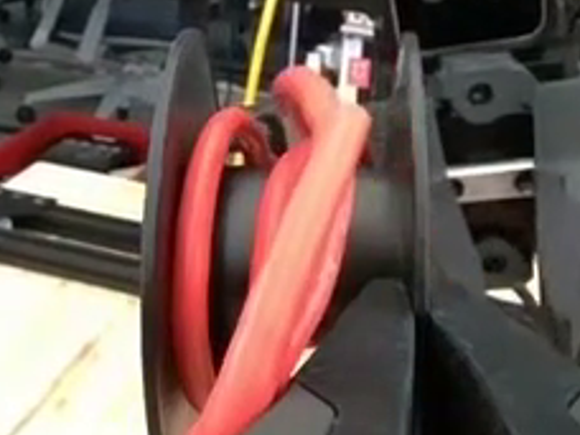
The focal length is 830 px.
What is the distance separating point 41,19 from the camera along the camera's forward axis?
113.66 inches

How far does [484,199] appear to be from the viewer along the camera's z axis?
23.0 cm

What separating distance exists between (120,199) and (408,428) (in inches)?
27.91

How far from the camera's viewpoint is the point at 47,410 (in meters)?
0.510

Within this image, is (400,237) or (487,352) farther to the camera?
(400,237)

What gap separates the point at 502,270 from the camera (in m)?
0.243

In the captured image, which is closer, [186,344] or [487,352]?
[487,352]

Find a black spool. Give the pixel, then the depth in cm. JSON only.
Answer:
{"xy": [377, 230], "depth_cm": 11.1}

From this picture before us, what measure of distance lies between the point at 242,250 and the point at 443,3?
0.473 ft

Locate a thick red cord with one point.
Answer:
(298,260)

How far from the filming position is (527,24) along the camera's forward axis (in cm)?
23.4

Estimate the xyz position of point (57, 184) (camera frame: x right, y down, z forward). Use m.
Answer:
(-0.216, -0.032, 0.773)

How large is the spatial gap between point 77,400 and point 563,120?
399 mm

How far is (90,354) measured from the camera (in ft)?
1.843

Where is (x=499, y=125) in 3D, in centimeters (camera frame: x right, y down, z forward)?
(5.9, -2.6, 22.7)

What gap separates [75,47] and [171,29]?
34.5 cm

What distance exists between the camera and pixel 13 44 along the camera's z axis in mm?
3493

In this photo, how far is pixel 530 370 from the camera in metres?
0.075
